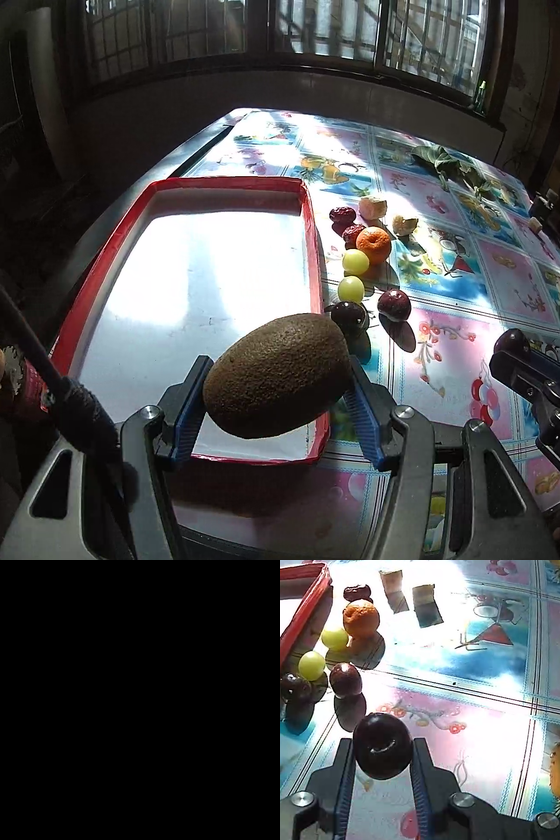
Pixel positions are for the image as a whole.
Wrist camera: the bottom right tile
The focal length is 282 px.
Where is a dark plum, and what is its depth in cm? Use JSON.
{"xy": [383, 753], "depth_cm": 11.2}
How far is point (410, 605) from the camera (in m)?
0.29
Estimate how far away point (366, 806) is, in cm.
17.0
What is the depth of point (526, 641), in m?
0.23
